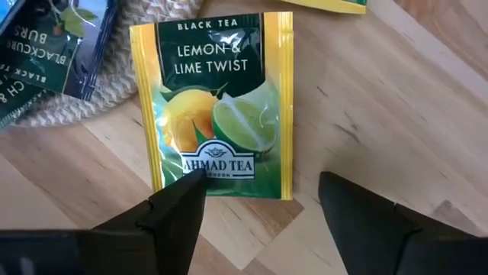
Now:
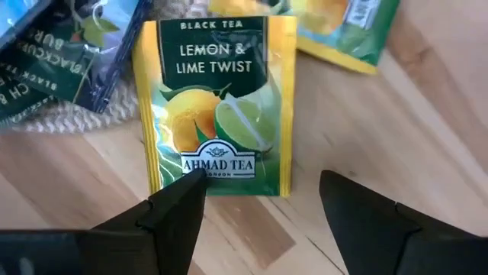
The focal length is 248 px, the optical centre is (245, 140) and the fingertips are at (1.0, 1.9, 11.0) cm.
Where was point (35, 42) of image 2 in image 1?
[22, 39]
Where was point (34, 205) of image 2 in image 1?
[48, 195]
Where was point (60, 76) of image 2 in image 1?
[48, 69]
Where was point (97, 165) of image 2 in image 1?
[100, 151]
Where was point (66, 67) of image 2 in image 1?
[52, 60]
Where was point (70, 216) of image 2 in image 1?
[82, 203]
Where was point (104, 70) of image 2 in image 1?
[86, 58]
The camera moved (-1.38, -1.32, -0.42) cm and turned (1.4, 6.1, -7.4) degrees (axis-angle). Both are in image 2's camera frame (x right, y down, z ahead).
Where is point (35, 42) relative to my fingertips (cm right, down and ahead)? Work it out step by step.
Same point in image 1: (22, 39)
Lens distortion: small
Corrected for the turn = (22, 39) rotated by (-1.4, -6.1, 7.4) degrees = (-11, 3)
Parallax in x = -11 - 35 = -46 px
Pixels from centre = -11 - 245 = -256 px
Depth = (focal length × move right - pixels from centre × move ahead) / parallax = (248 × (-1.38) - (-256) × (-0.42)) / (-46) = (-342.24 - 107.52) / (-46) = -449.76 / (-46) = 9.8 cm
Right of the camera = (x - centre x) × depth / focal length = (35 - 245) × 9.8 / 248 = -8.3 cm
Down from the camera = (y - centre y) × depth / focal length = (42 - 140) × 9.8 / 248 = -3.9 cm
Offset = (right, down, depth) - fingertips = (-8.3, -3.9, 9.8) - (1.0, 1.9, 11.0) = (-9.3, -5.8, -1.2) cm
Between the fingers? no
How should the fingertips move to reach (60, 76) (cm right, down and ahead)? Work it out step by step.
Same point in image 1: (48, 69)
Lens distortion: small
Corrected for the turn = (48, 69) rotated by (-1.4, -6.1, 7.4) degrees = (15, 40)
Parallax in x = 15 - 60 = -45 px
Pixels from centre = 15 - 245 = -230 px
Depth = (focal length × move right - pixels from centre × move ahead) / parallax = (248 × (-1.38) - (-230) × (-0.42)) / (-45) = (-342.24 - 96.6) / (-45) = -438.84 / (-45) = 9.8 cm
Right of the camera = (x - centre x) × depth / focal length = (60 - 245) × 9.8 / 248 = -7.3 cm
Down from the camera = (y - centre y) × depth / focal length = (76 - 140) × 9.8 / 248 = -2.5 cm
Offset = (right, down, depth) - fingertips = (-7.3, -2.5, 9.8) - (1.0, 1.9, 11.0) = (-8.3, -4.4, -1.2) cm
Between the fingers? no
